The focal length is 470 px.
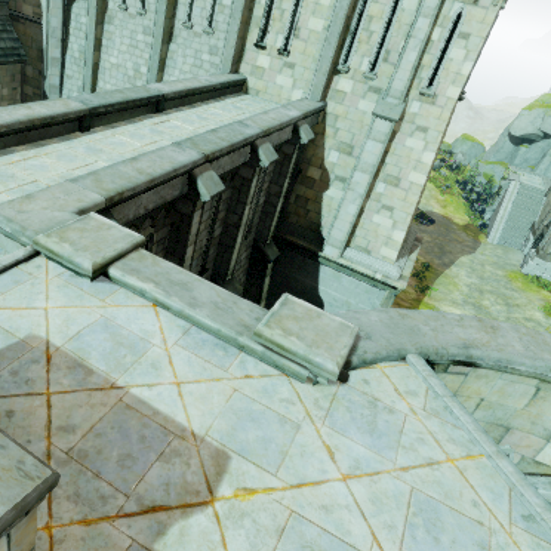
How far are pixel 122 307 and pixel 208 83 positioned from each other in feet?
39.6

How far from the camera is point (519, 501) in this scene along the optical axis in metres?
4.85

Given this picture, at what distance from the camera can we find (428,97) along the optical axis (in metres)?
16.3

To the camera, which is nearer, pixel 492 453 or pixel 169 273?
pixel 492 453

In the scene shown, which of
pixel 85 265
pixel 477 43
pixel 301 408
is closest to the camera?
pixel 301 408

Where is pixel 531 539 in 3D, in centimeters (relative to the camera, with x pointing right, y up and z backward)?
(211, -223, -453)

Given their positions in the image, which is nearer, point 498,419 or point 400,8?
point 498,419

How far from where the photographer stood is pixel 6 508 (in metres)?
1.87

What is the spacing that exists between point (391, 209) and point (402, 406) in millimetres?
13387

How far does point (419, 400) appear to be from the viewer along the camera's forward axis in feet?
18.4

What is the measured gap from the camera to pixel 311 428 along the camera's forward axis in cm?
478

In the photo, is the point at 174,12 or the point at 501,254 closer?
the point at 174,12

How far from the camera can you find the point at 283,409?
487cm

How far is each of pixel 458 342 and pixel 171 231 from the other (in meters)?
6.39

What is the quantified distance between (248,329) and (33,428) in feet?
8.19

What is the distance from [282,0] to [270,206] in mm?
7263

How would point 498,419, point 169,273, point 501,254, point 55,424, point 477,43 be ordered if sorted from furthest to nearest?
point 501,254 → point 477,43 → point 498,419 → point 169,273 → point 55,424

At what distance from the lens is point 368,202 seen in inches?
715

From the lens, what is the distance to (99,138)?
1055 centimetres

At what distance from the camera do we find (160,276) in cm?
585

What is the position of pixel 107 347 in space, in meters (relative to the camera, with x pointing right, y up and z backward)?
(-1.78, -0.76, -4.81)

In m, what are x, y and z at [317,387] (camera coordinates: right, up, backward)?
(0.41, -1.19, -5.28)

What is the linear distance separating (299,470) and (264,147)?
31.7 ft
